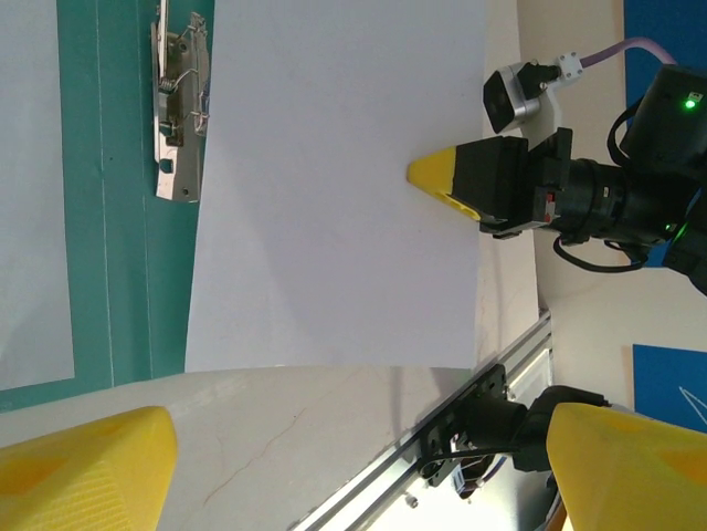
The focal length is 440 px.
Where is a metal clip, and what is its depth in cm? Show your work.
Location: (180, 55)
Endpoints: (180, 34), (184, 201)
Apparent size = sqrt((184 - 180)^2 + (201 - 34)^2) = 167 px
Actual size ≈ 9.8 cm
Distance = focal length * actual size / apparent size = 440 * 9.8 / 167 = 25.8 cm
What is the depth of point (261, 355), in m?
0.280
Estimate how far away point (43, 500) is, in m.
0.058
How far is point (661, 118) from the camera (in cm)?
28.6
